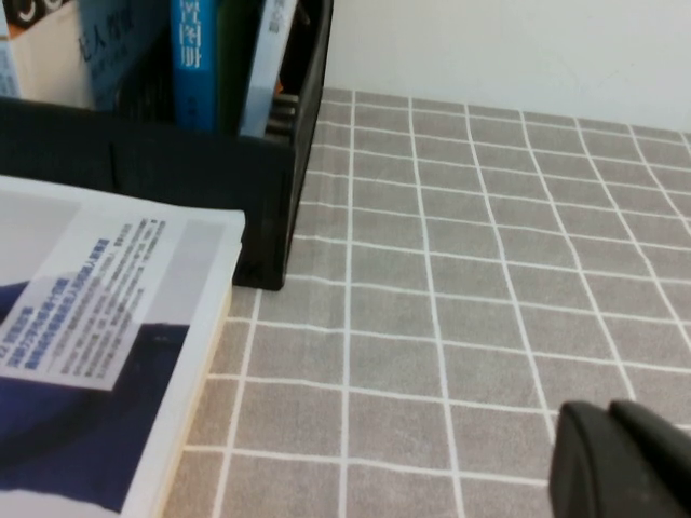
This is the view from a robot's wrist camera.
Estimate depth: the spot at (x=504, y=45). (Unit: m)
About 0.554 metres.
How far off is the cloth at (x=475, y=260) from the spot at (x=18, y=488) in m?
About 0.284 metres.
Depth-wise, which is further back, the spot at (x=673, y=226) or the spot at (x=507, y=316)?
The spot at (x=673, y=226).
